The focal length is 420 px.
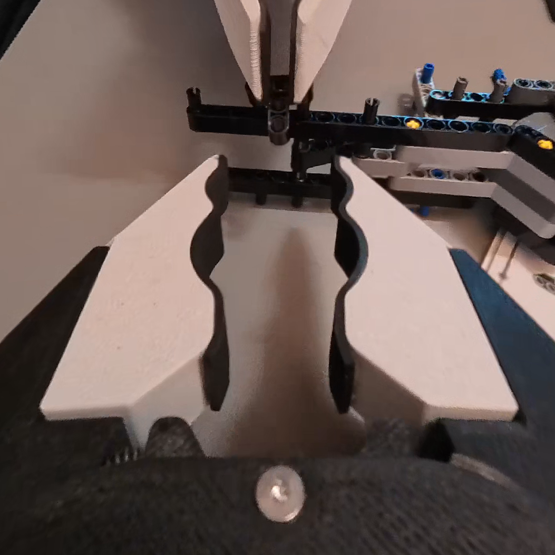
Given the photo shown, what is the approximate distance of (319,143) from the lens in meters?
0.152

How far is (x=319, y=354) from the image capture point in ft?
0.554

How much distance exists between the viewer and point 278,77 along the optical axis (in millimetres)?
135

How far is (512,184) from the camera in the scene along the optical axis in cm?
15.5

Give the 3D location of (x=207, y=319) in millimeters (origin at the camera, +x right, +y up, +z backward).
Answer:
(-12, -6, -79)

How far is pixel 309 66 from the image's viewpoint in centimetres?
12.3

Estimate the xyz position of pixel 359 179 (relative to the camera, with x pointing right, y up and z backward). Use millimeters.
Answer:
(23, 28, -114)

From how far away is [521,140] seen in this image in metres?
0.142

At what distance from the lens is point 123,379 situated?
2.78 inches

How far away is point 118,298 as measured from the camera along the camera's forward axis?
0.270 ft

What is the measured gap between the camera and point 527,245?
17.1 centimetres

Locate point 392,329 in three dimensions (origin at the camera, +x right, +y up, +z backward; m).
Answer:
(0.020, -0.008, -0.077)
